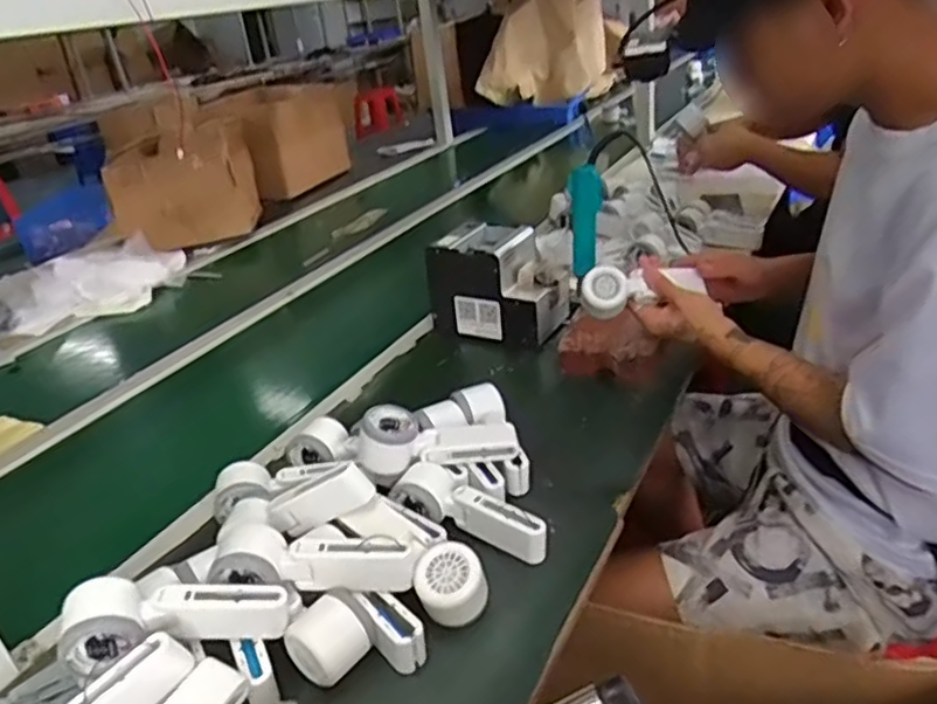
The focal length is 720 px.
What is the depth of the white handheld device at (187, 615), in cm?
57.3
